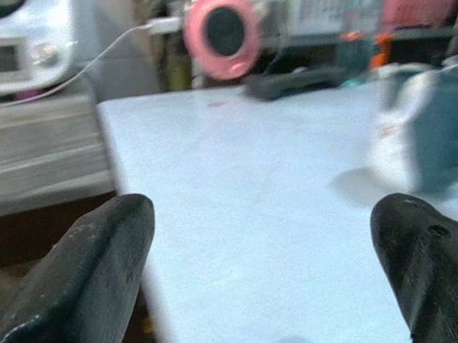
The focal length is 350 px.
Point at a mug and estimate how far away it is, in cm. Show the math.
Position in the image: (424, 142)
Edge pixels: (440, 70), (440, 191)
Size in pixels = 191 - 70 = 121 px
Actual size: about 9.5 cm
Depth = focal length * actual size / size in pixels = 350 * 9.5 / 121 = 27.5 cm
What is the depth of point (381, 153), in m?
0.297
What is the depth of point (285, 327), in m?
0.198
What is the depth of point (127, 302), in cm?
8.2
